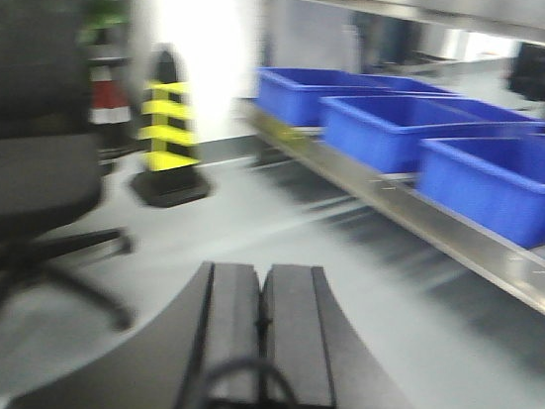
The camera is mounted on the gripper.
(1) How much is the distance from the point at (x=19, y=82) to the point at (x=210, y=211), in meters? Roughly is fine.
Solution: I get 1.03 m.
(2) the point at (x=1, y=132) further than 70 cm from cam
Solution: Yep
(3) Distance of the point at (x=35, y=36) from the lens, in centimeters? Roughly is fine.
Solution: Approximately 123 cm.
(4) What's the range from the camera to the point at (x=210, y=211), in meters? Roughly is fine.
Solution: It's roughly 2.11 m from the lens.
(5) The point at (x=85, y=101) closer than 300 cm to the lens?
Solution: Yep
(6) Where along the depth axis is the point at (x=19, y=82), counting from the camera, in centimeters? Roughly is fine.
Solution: Roughly 121 cm.
